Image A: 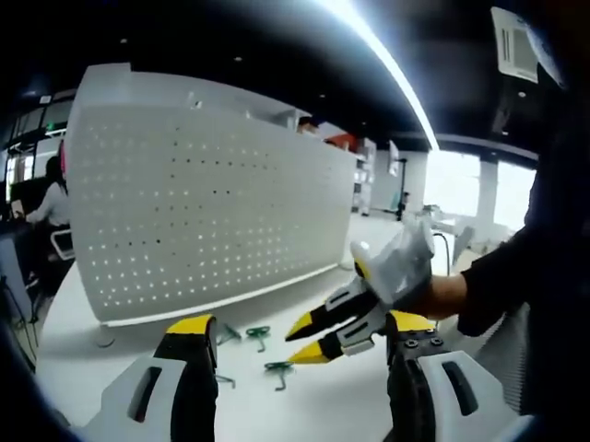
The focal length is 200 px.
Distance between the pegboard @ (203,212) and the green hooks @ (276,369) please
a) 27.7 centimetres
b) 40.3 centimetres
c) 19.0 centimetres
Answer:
a
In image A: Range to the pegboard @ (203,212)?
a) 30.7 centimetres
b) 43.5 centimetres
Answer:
a
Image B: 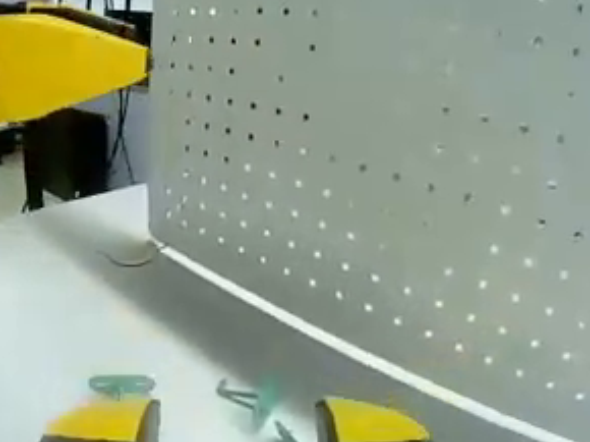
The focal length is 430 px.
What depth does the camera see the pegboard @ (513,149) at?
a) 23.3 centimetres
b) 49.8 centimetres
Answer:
a
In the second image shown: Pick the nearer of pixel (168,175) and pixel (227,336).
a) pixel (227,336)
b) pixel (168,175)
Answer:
a
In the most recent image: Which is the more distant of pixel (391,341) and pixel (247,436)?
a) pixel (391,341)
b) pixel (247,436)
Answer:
a
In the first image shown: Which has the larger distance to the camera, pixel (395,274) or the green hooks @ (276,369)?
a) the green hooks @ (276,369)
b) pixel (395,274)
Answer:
a
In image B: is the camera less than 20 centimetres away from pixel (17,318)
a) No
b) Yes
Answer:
a
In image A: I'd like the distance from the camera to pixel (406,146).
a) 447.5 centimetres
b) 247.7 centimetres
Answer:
a
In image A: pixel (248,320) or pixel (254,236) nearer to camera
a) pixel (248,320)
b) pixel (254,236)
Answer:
a
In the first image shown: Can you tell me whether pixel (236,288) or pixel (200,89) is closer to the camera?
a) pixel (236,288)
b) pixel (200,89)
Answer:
a
